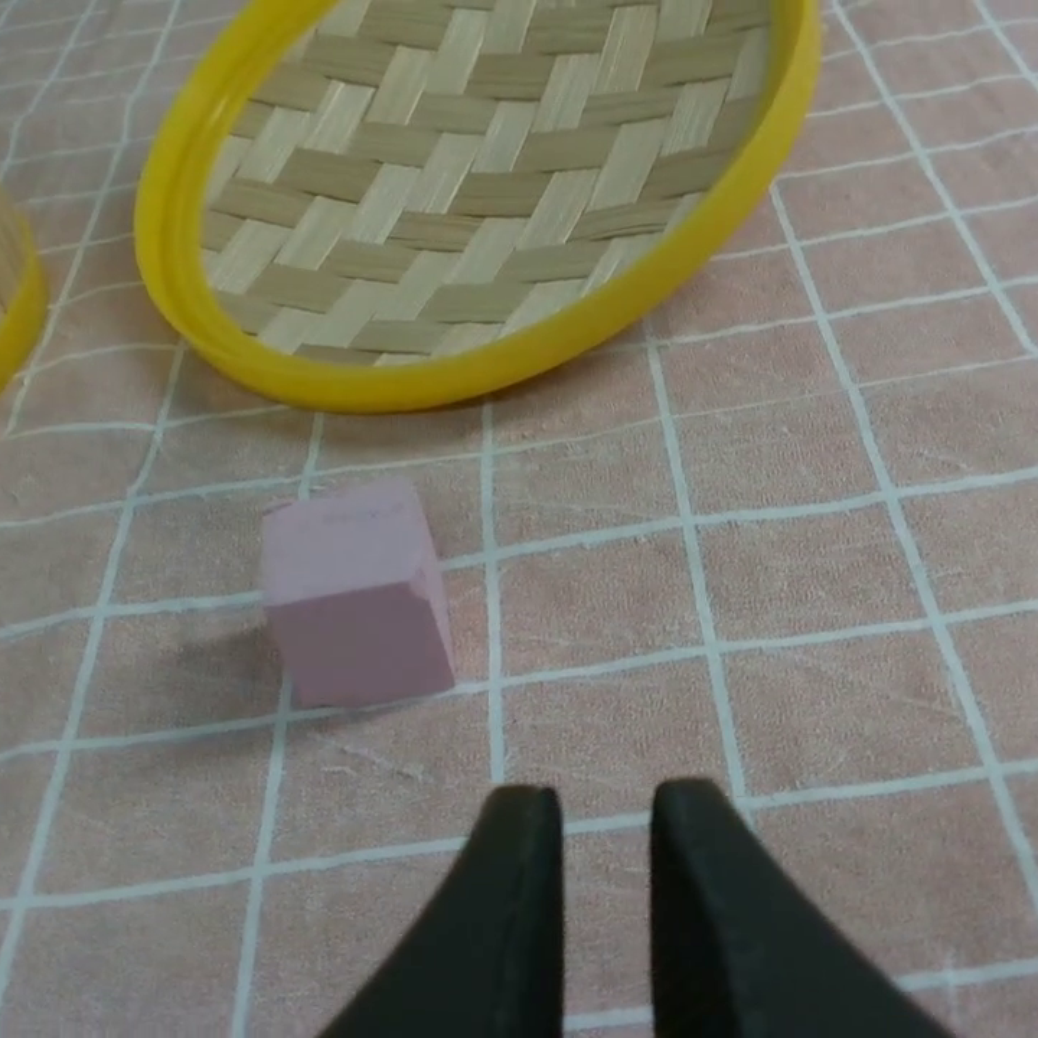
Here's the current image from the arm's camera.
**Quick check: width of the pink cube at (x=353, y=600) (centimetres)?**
The width across the pink cube at (x=353, y=600) works out to 3.6 cm.

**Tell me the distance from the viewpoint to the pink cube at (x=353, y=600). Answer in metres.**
Seen from the camera, the pink cube at (x=353, y=600) lies at a depth of 0.264 m.

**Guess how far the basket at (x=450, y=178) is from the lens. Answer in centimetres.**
From the lens, the basket at (x=450, y=178) is about 42.4 cm away.

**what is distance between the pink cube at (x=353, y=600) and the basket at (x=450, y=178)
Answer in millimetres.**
The real-world distance between the pink cube at (x=353, y=600) and the basket at (x=450, y=178) is approximately 206 mm.

